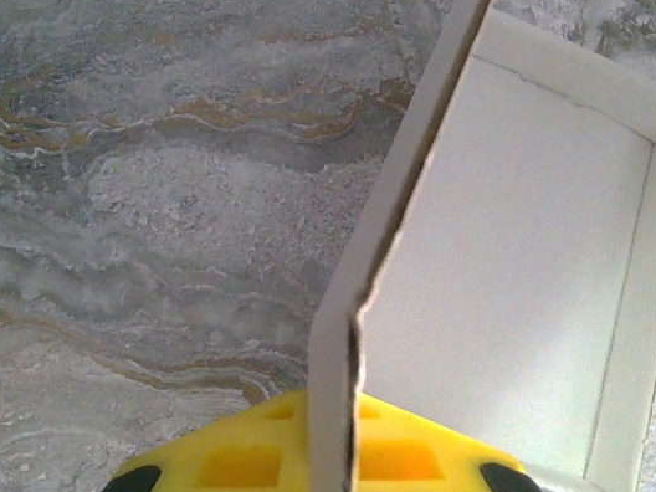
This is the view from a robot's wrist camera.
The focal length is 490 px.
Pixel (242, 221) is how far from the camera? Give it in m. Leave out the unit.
0.215

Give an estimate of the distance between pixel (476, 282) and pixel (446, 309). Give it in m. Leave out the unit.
0.021

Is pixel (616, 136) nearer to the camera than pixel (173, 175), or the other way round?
pixel (173, 175)

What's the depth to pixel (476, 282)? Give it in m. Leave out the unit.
0.233

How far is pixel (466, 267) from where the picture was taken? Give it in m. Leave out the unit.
0.233

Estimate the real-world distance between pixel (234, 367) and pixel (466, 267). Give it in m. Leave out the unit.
0.116

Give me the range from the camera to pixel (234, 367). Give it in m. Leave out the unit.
0.202

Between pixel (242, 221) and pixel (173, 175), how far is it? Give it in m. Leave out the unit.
0.036

